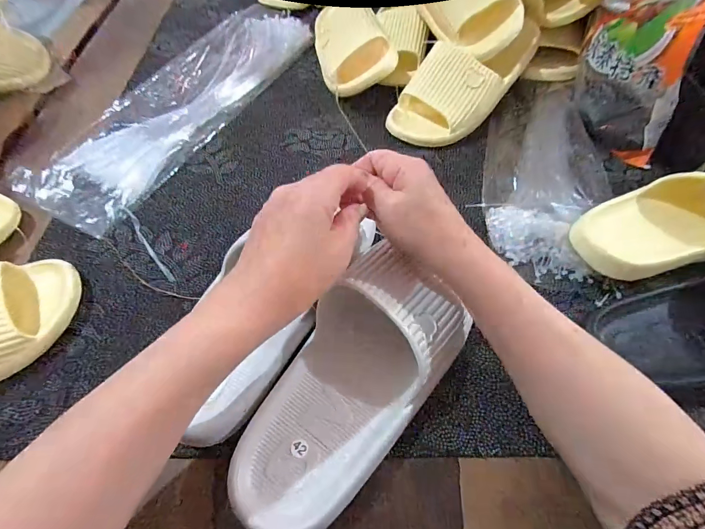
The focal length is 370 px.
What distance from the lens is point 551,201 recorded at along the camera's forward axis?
41.9 cm

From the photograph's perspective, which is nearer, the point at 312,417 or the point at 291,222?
the point at 291,222

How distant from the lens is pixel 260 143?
1.590 feet

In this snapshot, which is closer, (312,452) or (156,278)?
(312,452)

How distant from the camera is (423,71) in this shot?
0.49m

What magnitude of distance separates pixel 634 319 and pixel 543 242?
0.10m

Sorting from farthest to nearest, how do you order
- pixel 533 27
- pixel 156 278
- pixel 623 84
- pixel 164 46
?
pixel 164 46, pixel 533 27, pixel 623 84, pixel 156 278

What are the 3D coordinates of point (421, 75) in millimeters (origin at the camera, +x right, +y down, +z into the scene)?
(90, -247, 487)

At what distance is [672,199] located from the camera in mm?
411

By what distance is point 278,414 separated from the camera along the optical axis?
284 millimetres

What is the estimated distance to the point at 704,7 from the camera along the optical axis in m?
0.35

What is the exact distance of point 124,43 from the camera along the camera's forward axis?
2.030ft

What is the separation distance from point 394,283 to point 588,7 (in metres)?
0.49

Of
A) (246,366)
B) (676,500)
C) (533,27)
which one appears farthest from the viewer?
(533,27)

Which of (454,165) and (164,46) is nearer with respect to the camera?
(454,165)

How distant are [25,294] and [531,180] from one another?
1.768 feet

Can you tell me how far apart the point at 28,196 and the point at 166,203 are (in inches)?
6.21

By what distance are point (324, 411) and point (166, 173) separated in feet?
1.14

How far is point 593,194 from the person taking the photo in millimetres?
430

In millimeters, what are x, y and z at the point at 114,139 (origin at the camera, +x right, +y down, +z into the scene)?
(-296, -155, 452)

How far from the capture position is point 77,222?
0.40 meters

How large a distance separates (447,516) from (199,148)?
0.47 meters

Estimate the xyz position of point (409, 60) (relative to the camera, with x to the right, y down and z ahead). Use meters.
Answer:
(0.082, -0.296, 0.539)
